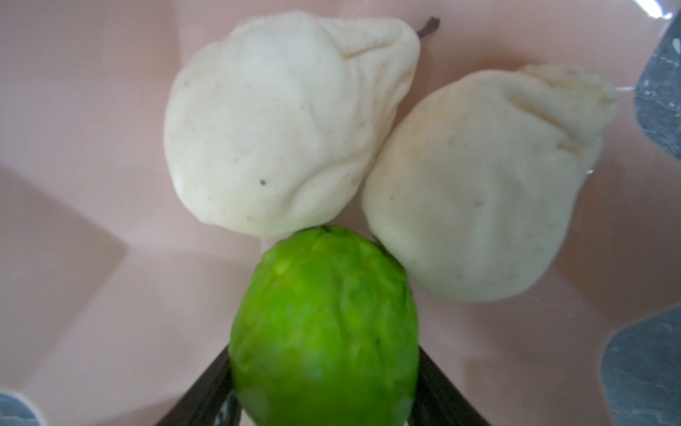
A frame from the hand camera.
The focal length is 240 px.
Which has the lower depth value, the surface at 72,22 or the surface at 143,247? Tell me briefly.

The surface at 72,22, I think.

Measure the surface at 547,126 to the surface at 555,239, straight line. Roughly is fine. Tell me briefly.

Approximately 1 inch.

How far away from the viewer does the surface at 306,198 sit? Roughly is fine. Answer in a sentence.

I'd say 3 inches.

In this image, is the surface at 388,37 over 1 inch away from the camera?

yes

